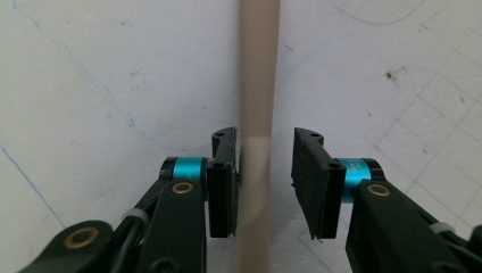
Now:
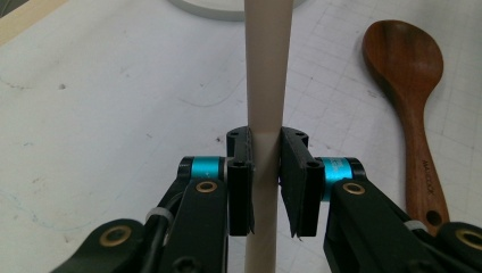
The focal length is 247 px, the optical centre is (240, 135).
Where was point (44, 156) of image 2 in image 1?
[146, 44]
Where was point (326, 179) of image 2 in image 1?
on the gripper
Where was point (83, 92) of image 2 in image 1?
out of view
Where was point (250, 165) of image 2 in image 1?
on the gripper
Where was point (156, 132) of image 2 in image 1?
[299, 44]
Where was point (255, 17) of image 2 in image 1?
moved
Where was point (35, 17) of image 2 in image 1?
out of view
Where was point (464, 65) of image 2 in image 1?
out of view
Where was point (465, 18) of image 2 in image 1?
out of view
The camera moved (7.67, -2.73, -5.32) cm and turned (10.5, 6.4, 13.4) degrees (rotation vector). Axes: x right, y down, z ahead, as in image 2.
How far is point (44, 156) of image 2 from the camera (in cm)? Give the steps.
Same point in image 1: (146, 44)
Lens distortion: small
With the camera's turn undone = (146, 44) rotated by (-10.5, -6.4, -13.4) degrees = (104, 116)
Parallax in x = 104 - 44 = 60 px
Pixels from centre = 104 - 240 = -136 px
Depth = (focal length * move right - pixels from centre * move ahead) / parallax = (247 * 7.67 - (-136) * (-5.32)) / 60 = (1894.49 - 723.52) / 60 = 1170.97 / 60 = 19.5 cm
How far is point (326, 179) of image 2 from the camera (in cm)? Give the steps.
Same point in image 1: it moves with the camera, so can't triangulate
Estimated depth ≈ 7.3 cm
